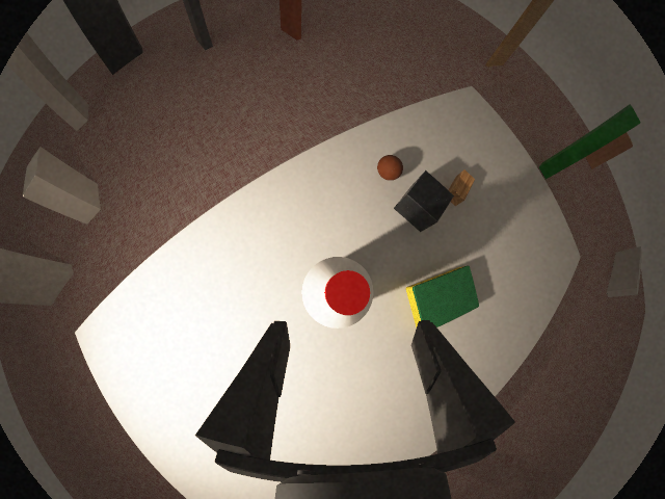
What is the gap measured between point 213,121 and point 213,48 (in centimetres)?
92.6

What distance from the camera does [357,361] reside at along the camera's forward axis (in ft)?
1.05

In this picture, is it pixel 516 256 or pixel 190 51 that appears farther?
pixel 190 51

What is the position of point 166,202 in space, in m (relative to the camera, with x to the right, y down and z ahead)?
(-0.836, -0.239, 0.957)

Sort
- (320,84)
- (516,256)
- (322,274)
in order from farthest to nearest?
(320,84) > (516,256) > (322,274)

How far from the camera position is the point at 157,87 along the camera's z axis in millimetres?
1088

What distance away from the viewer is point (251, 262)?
0.33 m

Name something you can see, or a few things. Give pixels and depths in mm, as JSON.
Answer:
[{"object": "cube", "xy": [424, 202], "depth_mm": 311}, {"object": "ball", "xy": [390, 167], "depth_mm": 338}, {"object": "bottle", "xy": [339, 292], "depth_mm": 152}, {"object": "sponge", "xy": [443, 296], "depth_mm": 317}, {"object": "block", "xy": [460, 187], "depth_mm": 354}]

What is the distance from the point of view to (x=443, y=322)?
31.0 centimetres

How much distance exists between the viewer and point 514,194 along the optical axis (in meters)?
0.41

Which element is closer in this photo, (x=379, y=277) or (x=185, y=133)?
(x=379, y=277)

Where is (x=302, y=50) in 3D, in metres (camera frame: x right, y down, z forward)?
(-0.210, -1.410, 1.225)

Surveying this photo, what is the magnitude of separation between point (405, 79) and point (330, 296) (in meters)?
1.69

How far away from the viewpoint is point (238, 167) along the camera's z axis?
102.0 centimetres

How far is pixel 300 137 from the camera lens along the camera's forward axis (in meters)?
1.08

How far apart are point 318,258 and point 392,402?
26.3cm

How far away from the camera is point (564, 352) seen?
3.318ft

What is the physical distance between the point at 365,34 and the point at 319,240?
2027 millimetres
